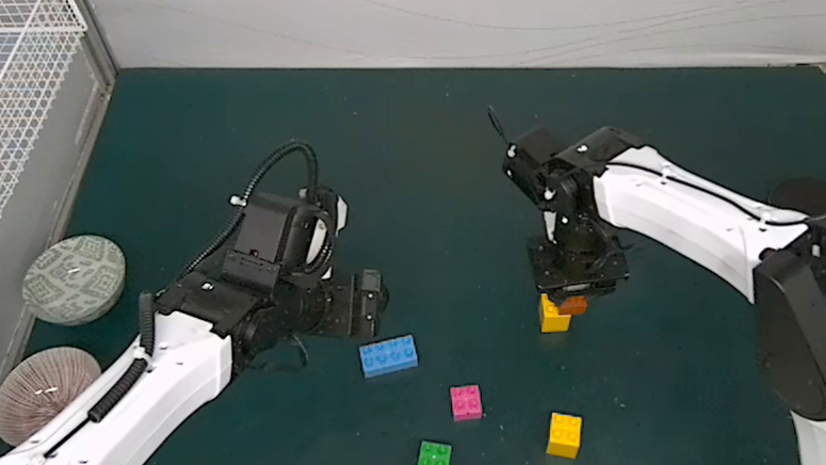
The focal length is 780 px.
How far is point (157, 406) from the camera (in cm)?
51.2
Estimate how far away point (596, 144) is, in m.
0.716
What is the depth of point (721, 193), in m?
0.614
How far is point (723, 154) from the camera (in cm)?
114.7
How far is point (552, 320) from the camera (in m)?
0.935
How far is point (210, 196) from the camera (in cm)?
63.5
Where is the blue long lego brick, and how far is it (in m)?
(381, 358), 0.916 m
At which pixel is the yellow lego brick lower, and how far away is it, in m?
(565, 432), 0.835 m
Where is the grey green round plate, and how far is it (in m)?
(70, 281), 0.977 m
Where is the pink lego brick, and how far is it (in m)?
(467, 399), 0.881 m
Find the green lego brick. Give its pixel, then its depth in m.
(435, 459), 0.818 m
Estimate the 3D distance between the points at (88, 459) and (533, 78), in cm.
90.0
